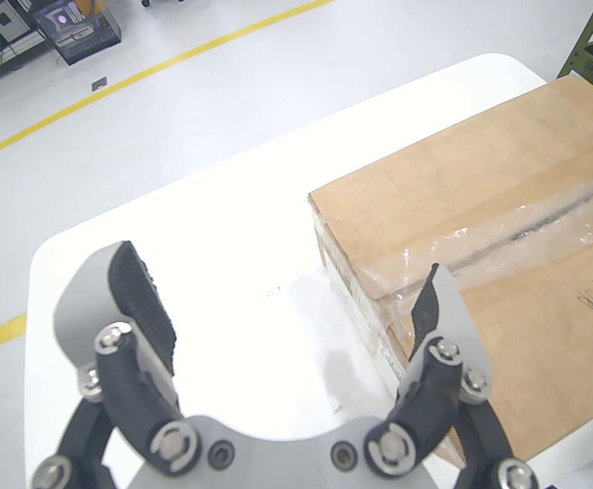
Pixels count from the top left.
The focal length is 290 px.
Is the spot at [69, 71] or is the spot at [358, 400] the farther one from the camera?
the spot at [69, 71]

Range to the spot at [427, 69]? No need to be exact.
5 feet

How much extra depth does the spot at [191, 62] have over the spot at [533, 159]? No need to be exact.
5 feet

What's the depth to the spot at [37, 71]? No need to be exact.
7 feet

Now find how far the spot at [69, 71] is from the spot at [427, 69]. No need to be exact.
8 feet

For the log: distance between the spot at [37, 71] and the spot at [533, 159]? No need to be exact.
11 feet

